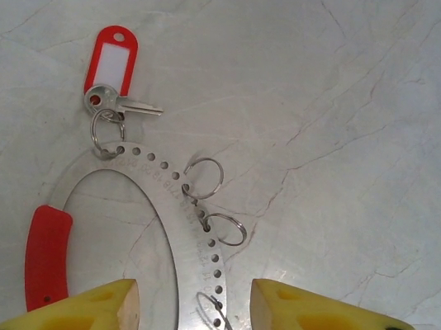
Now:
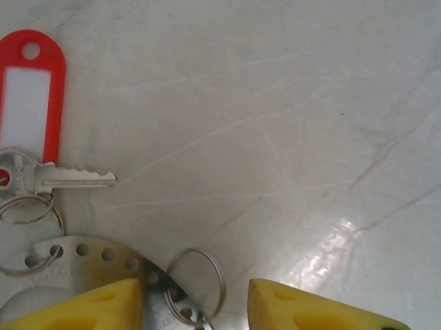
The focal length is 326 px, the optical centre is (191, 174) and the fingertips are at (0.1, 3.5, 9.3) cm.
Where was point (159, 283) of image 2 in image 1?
[179, 180]
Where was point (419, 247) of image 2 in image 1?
[324, 184]
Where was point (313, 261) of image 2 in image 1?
[266, 182]
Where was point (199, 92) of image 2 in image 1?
[208, 78]
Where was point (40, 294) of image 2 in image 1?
[105, 175]
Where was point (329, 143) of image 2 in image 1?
[275, 118]
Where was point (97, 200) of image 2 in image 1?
[146, 126]
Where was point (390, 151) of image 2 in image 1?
[307, 127]
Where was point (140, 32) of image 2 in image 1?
[179, 41]
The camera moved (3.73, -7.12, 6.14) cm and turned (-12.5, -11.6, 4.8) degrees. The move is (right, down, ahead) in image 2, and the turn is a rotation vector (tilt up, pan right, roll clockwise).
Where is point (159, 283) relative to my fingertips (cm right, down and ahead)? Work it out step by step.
In image 1: (179, 180)
Lens distortion: small
Corrected for the turn = (179, 180) rotated by (12.5, 11.6, -4.8) degrees = (244, 106)
Disparity in y = 106 - 283 = -177 px
Pixels from centre = 106 - 174 = -68 px
Depth = (focal length × move down - pixels from centre × move ahead) / disparity = (326 × (-7.12) - (-68) × 6.14) / (-177) = (-2321.12 - (-417.52)) / (-177) = -1903.6 / (-177) = 10.8 cm
Right of the camera = (x - centre x) × depth / focal length = (159 - 191) × 10.8 / 326 = -1.1 cm
Down from the camera = (y - centre y) × depth / focal length = (283 - 174) × 10.8 / 326 = 3.6 cm
Offset = (right, down, depth) - fingertips = (-1.1, 3.6, 10.8) - (0.1, 3.5, 9.3) = (-1.2, 0.1, 1.5) cm
Between the fingers? maybe
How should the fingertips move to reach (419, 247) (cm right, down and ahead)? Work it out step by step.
In image 1: (324, 184)
Lens distortion: small
Corrected for the turn = (324, 184) rotated by (12.5, 11.6, -4.8) degrees = (411, 93)
Disparity in y = 93 - 247 = -154 px
Pixels from centre = 93 - 174 = -81 px
Depth = (focal length × move down - pixels from centre × move ahead) / disparity = (326 × (-7.12) - (-81) × 6.14) / (-154) = (-2321.12 - (-497.34)) / (-154) = -1823.78 / (-154) = 11.8 cm
Right of the camera ≈ 8.4 cm
Down from the camera ≈ 2.7 cm
Offset = (right, down, depth) - fingertips = (8.4, 2.7, 11.8) - (0.1, 3.5, 9.3) = (8.3, -0.8, 2.5) cm
Between the fingers? no
